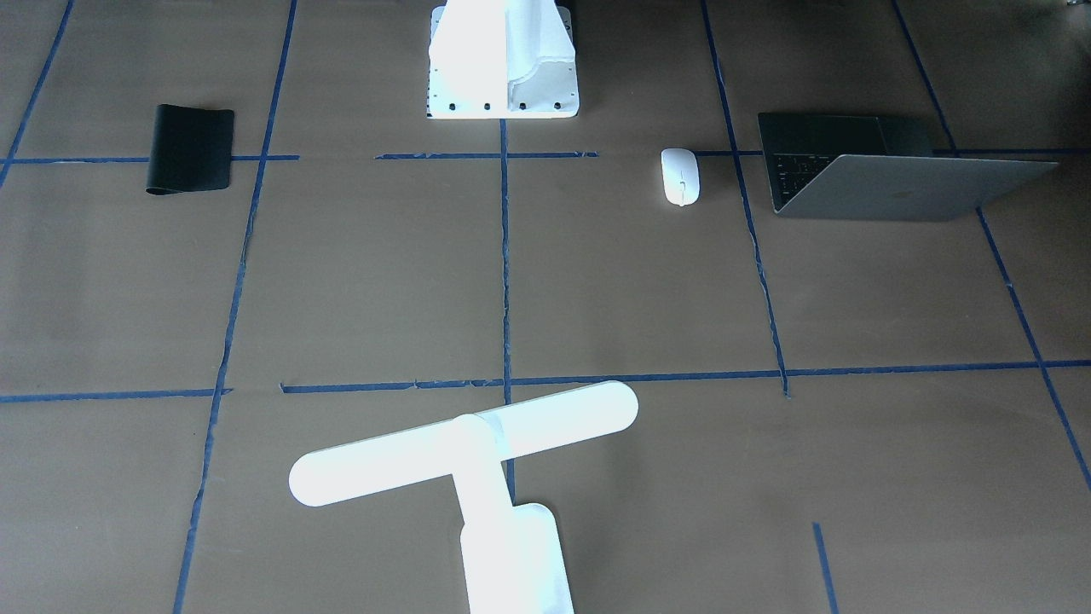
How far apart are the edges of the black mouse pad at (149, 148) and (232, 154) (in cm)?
13.1
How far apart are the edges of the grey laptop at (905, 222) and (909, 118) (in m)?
0.23
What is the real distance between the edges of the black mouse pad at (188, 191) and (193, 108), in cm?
15.9
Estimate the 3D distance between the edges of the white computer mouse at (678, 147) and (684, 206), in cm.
10.6
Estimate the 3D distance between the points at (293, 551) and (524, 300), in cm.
45.0
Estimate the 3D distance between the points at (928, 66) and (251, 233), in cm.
126.2
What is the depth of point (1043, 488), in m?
0.81
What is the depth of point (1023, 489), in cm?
80.9
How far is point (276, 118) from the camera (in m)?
1.01
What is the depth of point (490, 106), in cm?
101.6
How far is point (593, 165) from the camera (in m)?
1.00
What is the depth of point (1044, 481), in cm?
81.2
